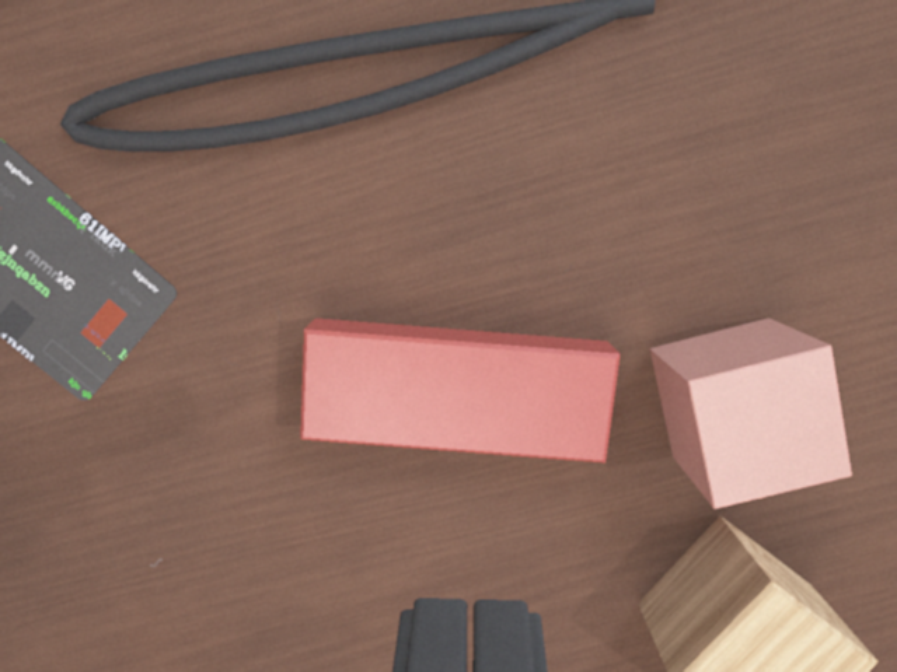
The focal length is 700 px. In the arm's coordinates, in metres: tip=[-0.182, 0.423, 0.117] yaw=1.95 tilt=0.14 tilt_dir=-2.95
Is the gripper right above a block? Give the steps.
Block: at (457, 389)
Going straight down, the gripper lands at: (462, 392)
Gap right in the picture: about -0.002 m
Gap up in the picture: about 0.001 m
Picture right, in the arm's axes = (cos(yaw), sin(yaw)) = (cos(1.95), sin(1.95)) = (-0.370, 0.929)
Picture up, in the arm's axes = (-sin(yaw), cos(yaw)) = (-0.929, -0.370)
Move = gap right * picture right + gap up * picture up = -0.002 * (-0.370, 0.929) + 0.001 * (-0.929, -0.370) = (0.000, -0.002) m
New position = tip + move = (-0.182, 0.423) + (0.000, -0.002) = (-0.182, 0.421) m
Distance to move = sqrt(0.000^2 + (-0.002)^2) = 0.002 m
Lined up (within 0.02 m)? 0.002 < 0.02, so yes
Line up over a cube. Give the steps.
Cube: at (744, 613)
Going straight down, the gripper lands at: (462, 392)
Gap right in the picture: about 0.086 m
Gap up in the picture: about -0.062 m
Picture right, in the arm's axes = (cos(yaw), sin(yaw)) = (cos(1.95), sin(1.95)) = (-0.370, 0.929)
Picture up, in the arm's axes = (-sin(yaw), cos(yaw)) = (-0.929, -0.370)
Move = gap right * picture right + gap up * picture up = 0.086 * (-0.370, 0.929) + (-0.062) * (-0.929, -0.370) = (0.026, 0.103) m
New position = tip + move = (-0.182, 0.423) + (0.026, 0.103) = (-0.156, 0.526) m
Distance to move = sqrt(0.026^2 + 0.103^2) = 0.106 m
Lined up before moving (within 0.02 m)? 0.106 >= 0.02, so no
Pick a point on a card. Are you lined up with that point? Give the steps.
Card: at (69, 282)
Going straight down, the gripper lands at: (462, 392)
Gap right in the picture: about -0.133 m
Gap up in the picture: about 0.031 m
Picture right, in the arm's axes = (cos(yaw), sin(yaw)) = (cos(1.95), sin(1.95)) = (-0.370, 0.929)
Picture up, in the arm's axes = (-sin(yaw), cos(yaw)) = (-0.929, -0.370)
Move = gap right * picture right + gap up * picture up = -0.133 * (-0.370, 0.929) + 0.031 * (-0.929, -0.370) = (0.020, -0.135) m
New position = tip + move = (-0.182, 0.423) + (0.020, -0.135) = (-0.162, 0.288) m
Distance to move = sqrt(0.020^2 + (-0.135)^2) = 0.136 m
Lined up (within 0.02 m)? 0.136 >= 0.02, so no
